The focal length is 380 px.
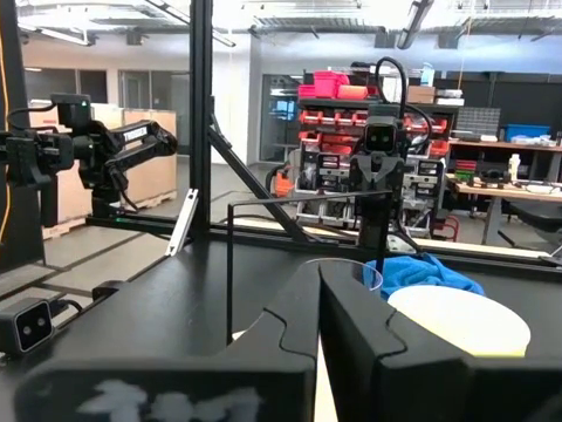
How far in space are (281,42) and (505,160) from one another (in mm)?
2759

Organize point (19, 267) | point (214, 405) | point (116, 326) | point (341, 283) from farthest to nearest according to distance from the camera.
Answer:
1. point (19, 267)
2. point (116, 326)
3. point (341, 283)
4. point (214, 405)

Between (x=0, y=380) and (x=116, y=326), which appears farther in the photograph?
(x=116, y=326)

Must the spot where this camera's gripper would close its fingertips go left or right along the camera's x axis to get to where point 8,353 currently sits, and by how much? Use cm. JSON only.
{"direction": "left", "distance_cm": 28.2}

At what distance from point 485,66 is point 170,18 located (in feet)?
11.48

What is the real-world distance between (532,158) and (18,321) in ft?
13.51

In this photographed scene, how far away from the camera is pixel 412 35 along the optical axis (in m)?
4.18

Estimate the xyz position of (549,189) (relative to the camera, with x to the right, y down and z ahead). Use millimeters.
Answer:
(1437, -116, 2033)

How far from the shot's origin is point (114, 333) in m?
0.44

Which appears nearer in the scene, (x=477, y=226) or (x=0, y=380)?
(x=0, y=380)

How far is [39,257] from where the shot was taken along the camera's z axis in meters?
2.39

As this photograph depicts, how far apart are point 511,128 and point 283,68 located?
8.275 feet

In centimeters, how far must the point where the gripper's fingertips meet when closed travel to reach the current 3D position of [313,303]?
3.2

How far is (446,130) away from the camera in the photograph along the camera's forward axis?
6.672 ft

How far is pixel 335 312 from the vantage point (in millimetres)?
82

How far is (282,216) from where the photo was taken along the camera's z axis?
0.73 meters

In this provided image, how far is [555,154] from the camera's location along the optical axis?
3457mm

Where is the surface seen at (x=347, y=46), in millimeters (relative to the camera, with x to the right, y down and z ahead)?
(771, -1918, 4451)

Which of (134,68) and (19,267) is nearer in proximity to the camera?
(19,267)

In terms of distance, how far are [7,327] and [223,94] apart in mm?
4545

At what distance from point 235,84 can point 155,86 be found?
968mm

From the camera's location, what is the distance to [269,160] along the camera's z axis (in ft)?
15.56

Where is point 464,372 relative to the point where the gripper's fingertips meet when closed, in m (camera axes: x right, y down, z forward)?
(0.007, -0.003, -0.073)

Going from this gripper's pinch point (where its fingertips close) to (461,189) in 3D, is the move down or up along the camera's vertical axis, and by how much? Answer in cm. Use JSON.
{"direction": "up", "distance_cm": 13.3}

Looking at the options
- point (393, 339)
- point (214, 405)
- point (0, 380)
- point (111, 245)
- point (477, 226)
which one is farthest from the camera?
point (477, 226)

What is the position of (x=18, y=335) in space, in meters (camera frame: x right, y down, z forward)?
(-0.259, 0.123, 0.374)

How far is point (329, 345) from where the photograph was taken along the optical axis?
0.282 ft
